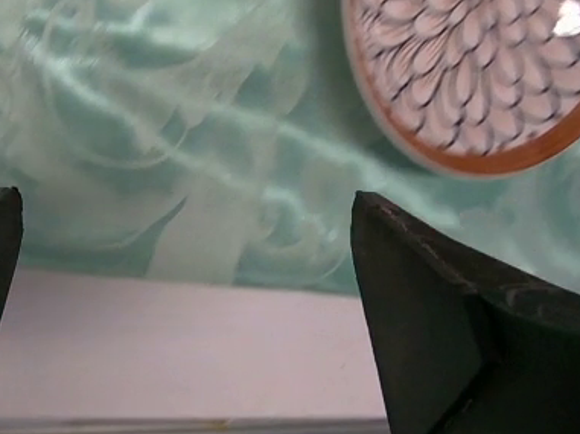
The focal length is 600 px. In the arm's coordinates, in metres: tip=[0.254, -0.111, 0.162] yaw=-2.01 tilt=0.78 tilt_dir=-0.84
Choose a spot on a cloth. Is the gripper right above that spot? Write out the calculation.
Cloth: at (110, 40)
Where the gripper would land: (87, 120)
Error right in the picture ≈ 0.011 m
Error up in the picture ≈ 0.037 m
Picture right, in the arm's axes = (cos(yaw), sin(yaw)) = (cos(-2.01), sin(-2.01)) = (-0.425, -0.905)
Picture up, in the arm's axes = (-sin(yaw), cos(yaw)) = (0.905, -0.425)
Move = error right · picture right + error up · picture up = 0.011 · (-0.425, -0.905) + 0.037 · (0.905, -0.425) = (0.029, -0.026) m
Goal = tip + move = (0.254, -0.111) + (0.029, -0.026) = (0.283, -0.137) m
Distance to move = √(0.029² + (-0.026)²) = 0.039 m
Lined up (within 0.02 m)? 0.039 ≥ 0.02, so no
